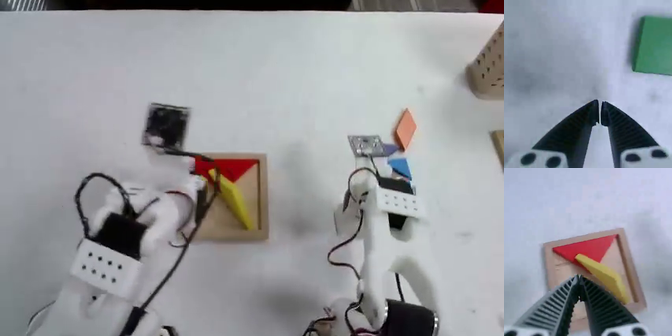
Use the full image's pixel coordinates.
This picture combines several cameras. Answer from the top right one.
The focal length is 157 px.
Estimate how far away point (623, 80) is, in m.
0.12
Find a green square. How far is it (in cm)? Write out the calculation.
Pixel: (666, 45)
Opposite edges: (662, 74), (668, 18)
Size in pixels = √((668 - 662)² + (74 - 18)²) = 56 px
Physical size ≈ 3.5 cm
Distance = focal length · physical size / size in pixels = 157 · 3.5 / 56 = 9.8 cm
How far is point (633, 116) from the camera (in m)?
0.13
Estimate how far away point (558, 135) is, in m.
0.09
